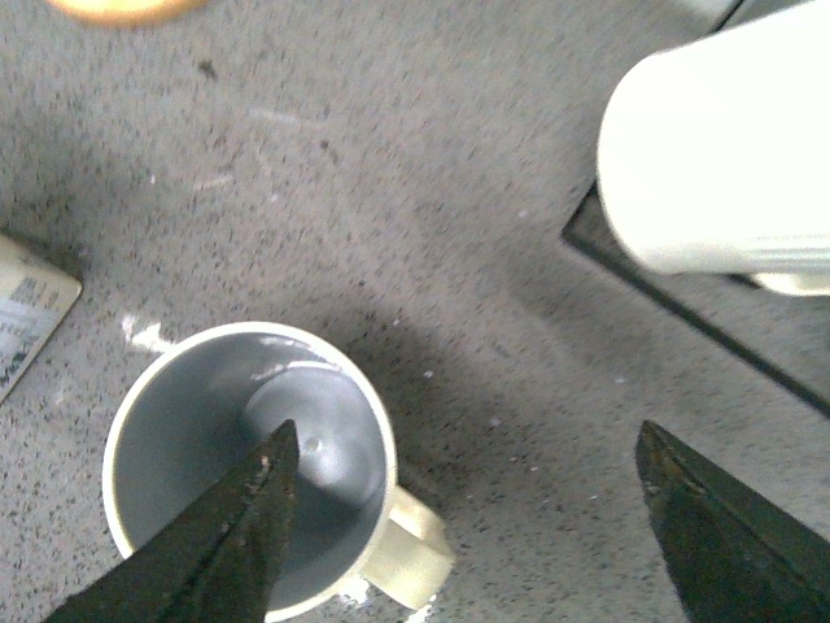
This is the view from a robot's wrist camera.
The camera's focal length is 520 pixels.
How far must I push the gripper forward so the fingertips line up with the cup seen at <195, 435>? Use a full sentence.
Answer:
For the fingertips to be even with the cup seen at <195, 435>, the arm must advance 5.5 centimeters.
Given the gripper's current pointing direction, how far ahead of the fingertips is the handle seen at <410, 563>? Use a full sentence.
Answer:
In the pointing direction, the distance still to close between the jaws and the handle seen at <410, 563> is 1.7 centimeters.
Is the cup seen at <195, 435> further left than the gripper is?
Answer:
yes
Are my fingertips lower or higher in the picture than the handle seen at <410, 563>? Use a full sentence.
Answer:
In the picture, the fingertips appear higher than the handle seen at <410, 563>.
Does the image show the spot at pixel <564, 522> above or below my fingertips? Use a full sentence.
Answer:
The spot at pixel <564, 522> appears below the fingertips in the image.
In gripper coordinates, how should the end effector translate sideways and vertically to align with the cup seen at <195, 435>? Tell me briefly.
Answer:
You'd move 8.3 centimeters to the left and 5.2 centimeters down.
